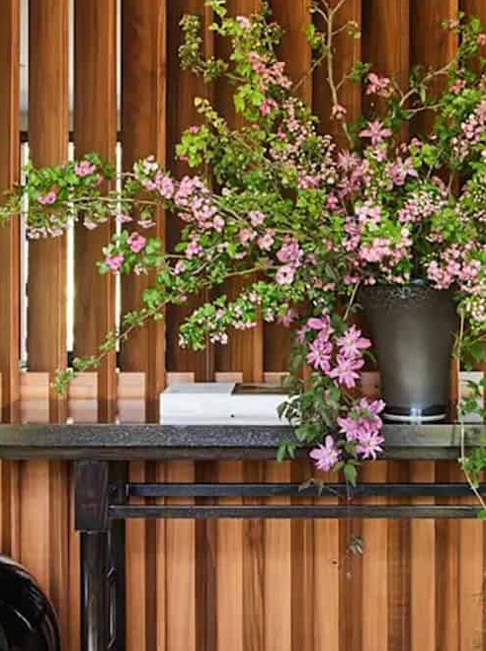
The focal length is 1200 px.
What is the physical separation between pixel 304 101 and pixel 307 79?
6 centimetres

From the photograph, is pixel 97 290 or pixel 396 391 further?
pixel 97 290

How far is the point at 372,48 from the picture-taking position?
10.5 ft

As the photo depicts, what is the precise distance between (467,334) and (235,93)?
3.12ft

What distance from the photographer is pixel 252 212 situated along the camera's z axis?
8.60 feet

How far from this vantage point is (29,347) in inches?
129

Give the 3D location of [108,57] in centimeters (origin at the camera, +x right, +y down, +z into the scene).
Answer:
(-36, -72, 322)

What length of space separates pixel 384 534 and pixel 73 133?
140 centimetres

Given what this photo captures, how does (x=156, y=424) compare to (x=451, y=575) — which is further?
(x=451, y=575)

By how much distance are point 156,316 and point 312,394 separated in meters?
0.44

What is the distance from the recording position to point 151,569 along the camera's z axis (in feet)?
10.6

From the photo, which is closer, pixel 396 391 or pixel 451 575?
pixel 396 391

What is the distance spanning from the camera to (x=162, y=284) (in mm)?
2781

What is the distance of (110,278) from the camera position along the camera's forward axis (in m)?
3.27

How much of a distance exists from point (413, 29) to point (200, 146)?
0.87m

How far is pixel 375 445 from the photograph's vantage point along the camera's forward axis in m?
2.49

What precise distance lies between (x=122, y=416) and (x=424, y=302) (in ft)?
2.73

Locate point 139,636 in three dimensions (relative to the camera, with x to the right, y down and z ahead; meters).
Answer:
(-0.27, 0.83, 3.24)

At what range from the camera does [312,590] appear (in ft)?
10.6

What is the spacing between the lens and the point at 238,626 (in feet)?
10.6

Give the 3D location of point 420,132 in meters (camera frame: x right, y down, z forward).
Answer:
(0.47, -0.52, 3.17)
